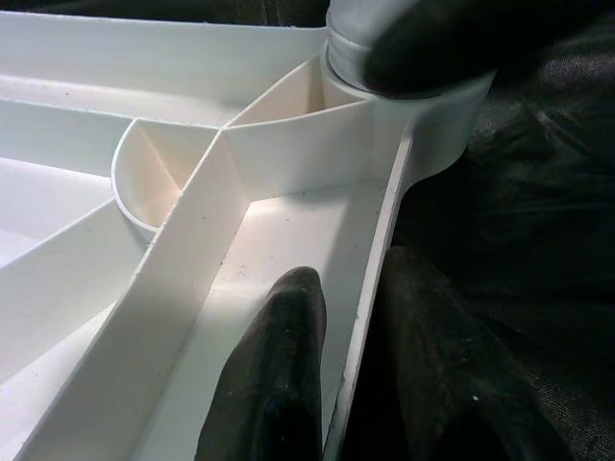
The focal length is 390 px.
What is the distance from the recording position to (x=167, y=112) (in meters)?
0.21

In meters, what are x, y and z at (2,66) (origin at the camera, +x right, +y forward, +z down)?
(-0.192, 0.243, -0.105)

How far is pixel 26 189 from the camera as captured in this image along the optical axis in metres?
0.19

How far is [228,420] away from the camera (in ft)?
0.19

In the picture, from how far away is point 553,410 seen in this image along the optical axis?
0.310 feet

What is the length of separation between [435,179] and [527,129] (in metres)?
0.04

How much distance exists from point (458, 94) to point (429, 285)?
72 millimetres

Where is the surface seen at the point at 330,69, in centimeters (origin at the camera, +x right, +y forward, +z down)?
(0.7, 14.4, -6.1)

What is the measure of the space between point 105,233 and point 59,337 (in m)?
0.04

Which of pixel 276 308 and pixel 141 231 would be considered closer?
pixel 276 308

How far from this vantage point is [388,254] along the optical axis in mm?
90

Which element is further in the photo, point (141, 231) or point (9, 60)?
point (9, 60)

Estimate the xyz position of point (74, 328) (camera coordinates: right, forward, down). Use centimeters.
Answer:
(-8.4, 13.8, 3.3)

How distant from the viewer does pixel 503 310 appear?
0.12m

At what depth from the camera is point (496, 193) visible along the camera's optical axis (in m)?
0.15

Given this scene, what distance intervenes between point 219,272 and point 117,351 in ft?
0.17

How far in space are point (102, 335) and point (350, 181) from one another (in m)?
0.10

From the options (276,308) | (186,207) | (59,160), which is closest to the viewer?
(276,308)

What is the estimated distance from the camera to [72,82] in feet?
0.78

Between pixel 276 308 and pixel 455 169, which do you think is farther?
pixel 455 169

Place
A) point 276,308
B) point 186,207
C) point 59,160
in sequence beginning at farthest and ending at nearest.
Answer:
point 59,160
point 186,207
point 276,308

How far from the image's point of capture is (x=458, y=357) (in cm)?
6.0

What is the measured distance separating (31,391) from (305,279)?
104mm
